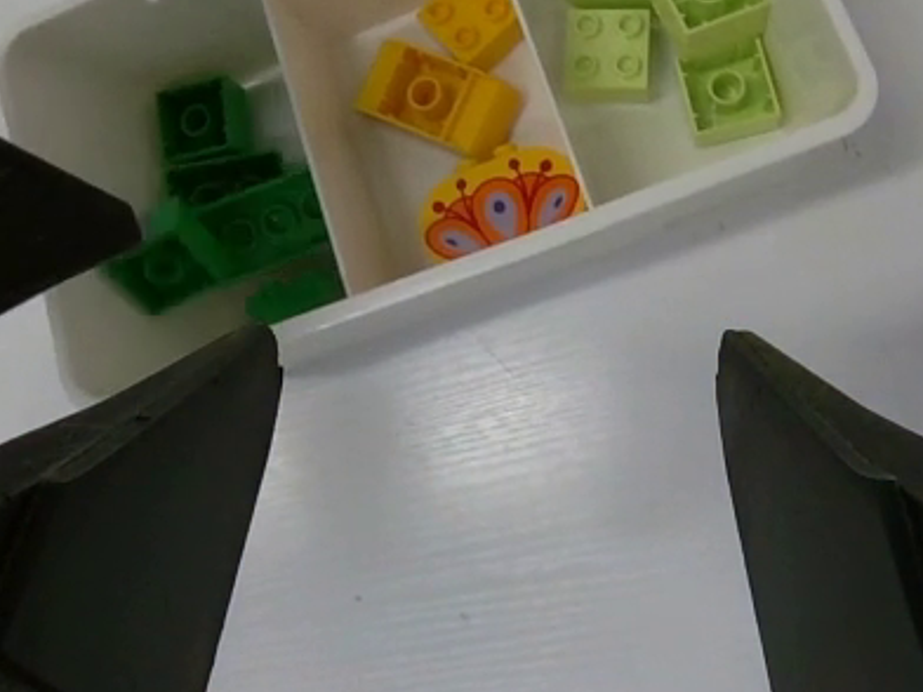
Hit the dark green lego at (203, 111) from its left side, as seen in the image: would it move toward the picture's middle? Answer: yes
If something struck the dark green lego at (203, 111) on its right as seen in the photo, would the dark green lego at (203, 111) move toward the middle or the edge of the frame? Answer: the edge
